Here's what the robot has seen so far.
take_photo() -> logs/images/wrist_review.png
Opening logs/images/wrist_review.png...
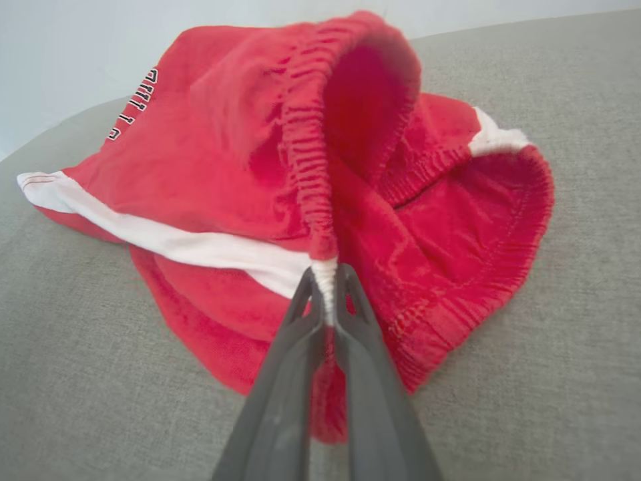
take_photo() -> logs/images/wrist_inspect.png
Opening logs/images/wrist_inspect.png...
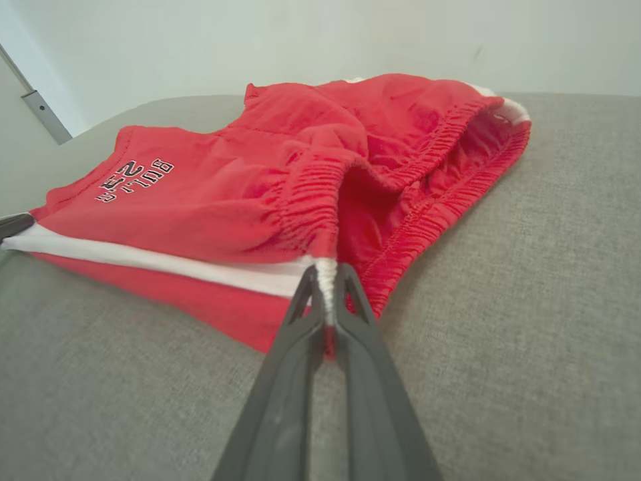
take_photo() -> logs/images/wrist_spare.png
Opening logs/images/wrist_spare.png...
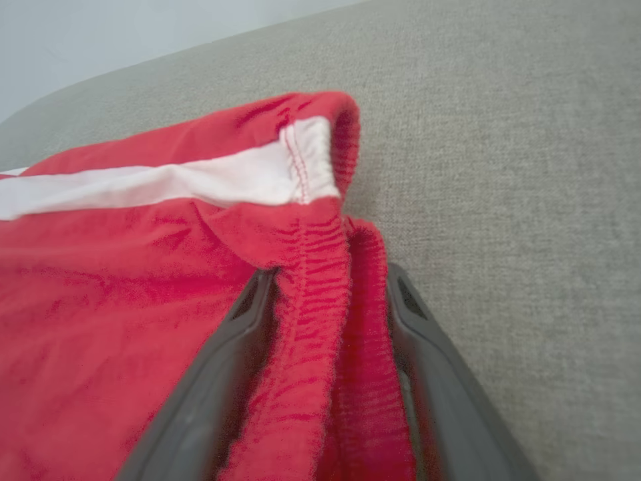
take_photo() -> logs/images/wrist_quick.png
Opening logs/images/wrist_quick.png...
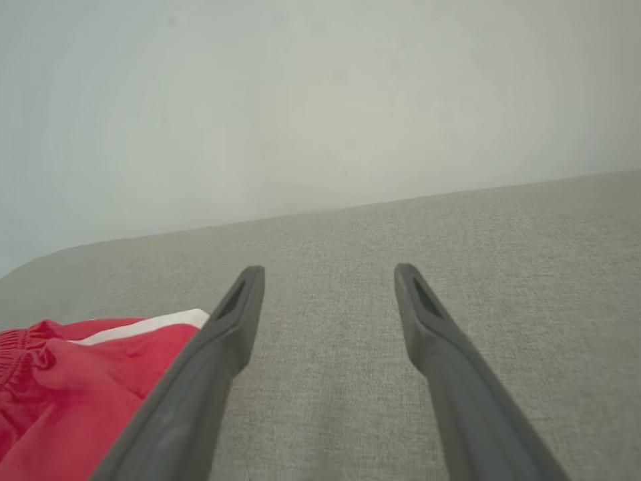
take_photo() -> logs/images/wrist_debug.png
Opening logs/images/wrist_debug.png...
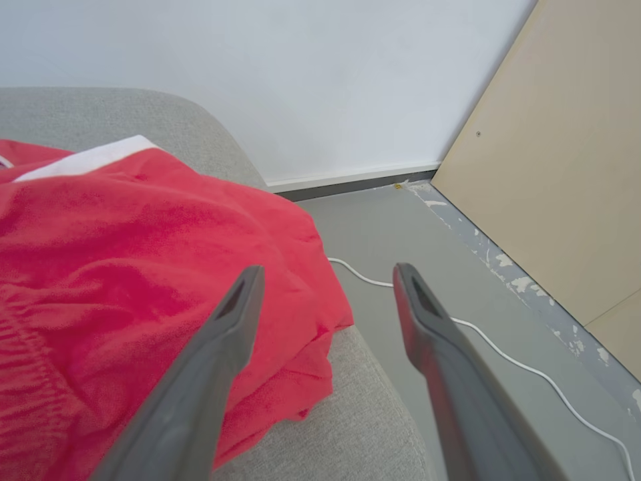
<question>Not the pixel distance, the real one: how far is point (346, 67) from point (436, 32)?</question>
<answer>196 mm</answer>
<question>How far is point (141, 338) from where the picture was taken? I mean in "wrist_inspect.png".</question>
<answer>163 mm</answer>
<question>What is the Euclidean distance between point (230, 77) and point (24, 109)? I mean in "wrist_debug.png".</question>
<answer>288 mm</answer>
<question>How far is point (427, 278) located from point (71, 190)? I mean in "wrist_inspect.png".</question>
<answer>325 mm</answer>
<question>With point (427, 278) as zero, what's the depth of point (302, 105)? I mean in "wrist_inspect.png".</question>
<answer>94 mm</answer>
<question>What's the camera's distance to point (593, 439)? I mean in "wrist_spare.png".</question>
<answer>62 mm</answer>
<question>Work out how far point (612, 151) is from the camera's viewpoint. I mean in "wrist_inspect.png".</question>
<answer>183 mm</answer>
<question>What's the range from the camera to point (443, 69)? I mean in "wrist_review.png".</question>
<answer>243 mm</answer>
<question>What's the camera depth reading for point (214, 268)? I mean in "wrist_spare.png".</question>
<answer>119 mm</answer>
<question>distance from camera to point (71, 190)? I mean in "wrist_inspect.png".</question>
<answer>310 mm</answer>
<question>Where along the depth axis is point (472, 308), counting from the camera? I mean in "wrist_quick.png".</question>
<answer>195 mm</answer>
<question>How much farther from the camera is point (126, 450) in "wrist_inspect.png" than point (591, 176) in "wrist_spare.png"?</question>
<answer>31 mm</answer>
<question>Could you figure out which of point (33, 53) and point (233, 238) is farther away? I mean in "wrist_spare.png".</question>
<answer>point (33, 53)</answer>
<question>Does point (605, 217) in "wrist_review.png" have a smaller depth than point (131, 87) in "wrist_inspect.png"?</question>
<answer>yes</answer>
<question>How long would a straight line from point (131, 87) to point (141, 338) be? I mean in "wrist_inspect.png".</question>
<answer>850 mm</answer>
